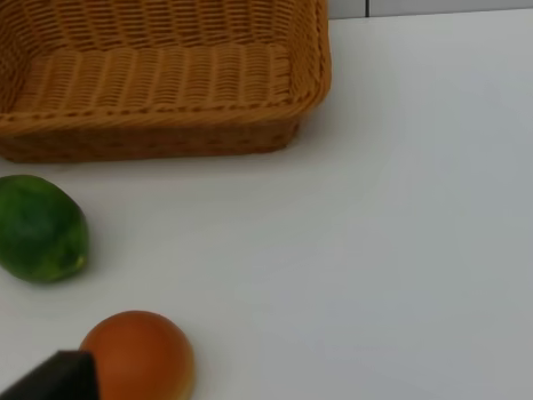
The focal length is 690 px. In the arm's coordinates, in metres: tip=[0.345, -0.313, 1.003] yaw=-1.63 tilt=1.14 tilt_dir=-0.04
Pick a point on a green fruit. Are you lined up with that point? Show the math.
Green fruit: at (29, 224)
Where the gripper would land if lowered straight down: below the image
Offset right in the image ≈ -0.189 m
Offset up in the image ≈ 0.231 m
Image right, in the arm's axes = (cos(yaw), sin(yaw)) = (cos(-1.63), sin(-1.63)) = (-0.059, -0.998)
Image up, in the arm's axes = (-sin(yaw), cos(yaw)) = (0.998, -0.059)
Move = offset right × image right + offset up × image up = -0.189 × (-0.059, -0.998) + 0.231 × (0.998, -0.059) = (0.242, 0.175) m
Target = tip + move = (0.345, -0.313) + (0.242, 0.175) = (0.587, -0.138) m
Distance to move = √(0.242² + 0.175²) = 0.299 m
Lined up (within 0.02 m)? 0.299 ≥ 0.02, so no
